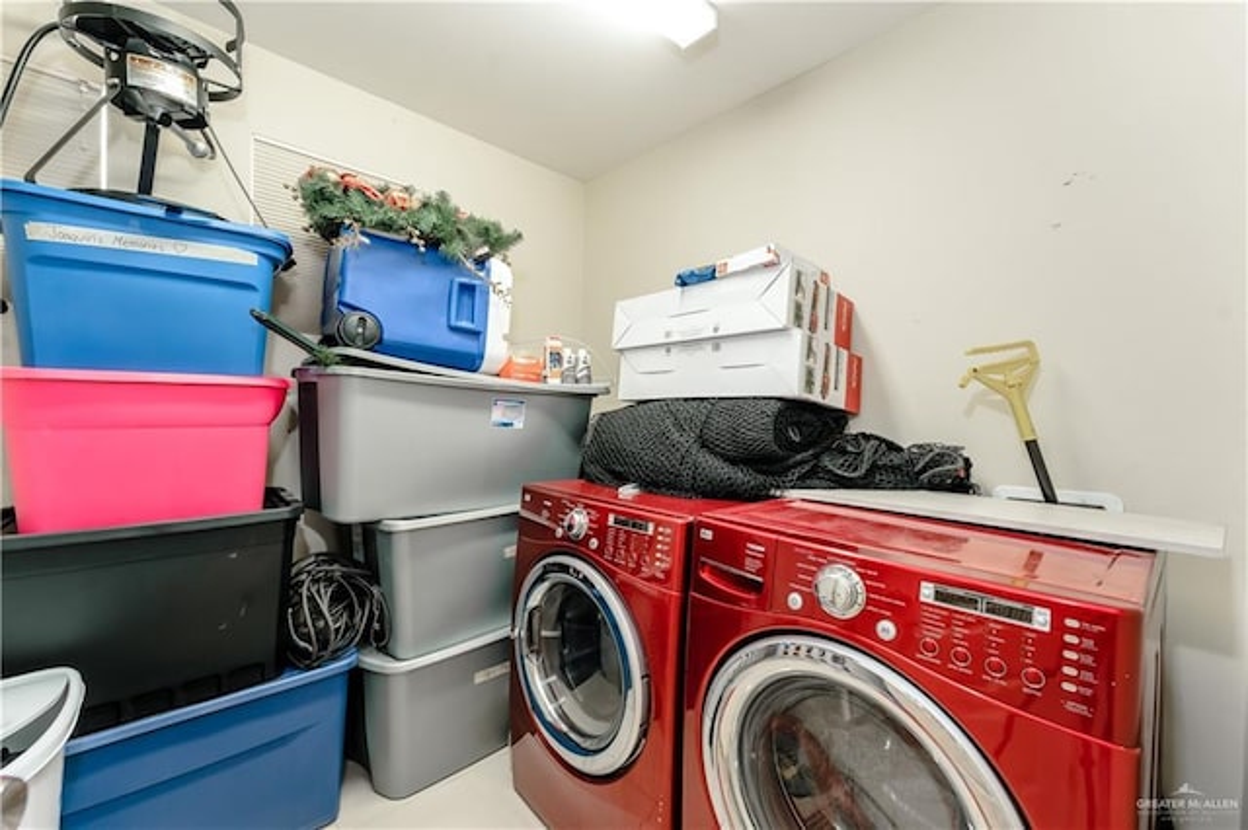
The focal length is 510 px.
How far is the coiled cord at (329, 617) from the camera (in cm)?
141.7
